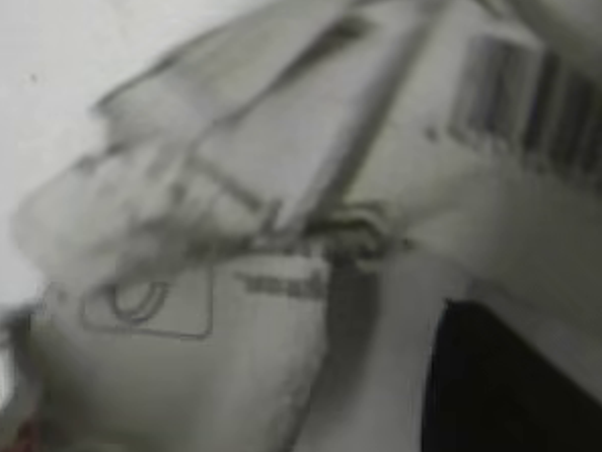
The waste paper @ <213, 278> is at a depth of 13 cm.
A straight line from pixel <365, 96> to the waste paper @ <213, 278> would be 3 cm long.
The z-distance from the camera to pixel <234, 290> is 13 cm.
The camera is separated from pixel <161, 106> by 12 cm.
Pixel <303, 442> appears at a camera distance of 13 cm.
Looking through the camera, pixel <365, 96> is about 12 cm away.
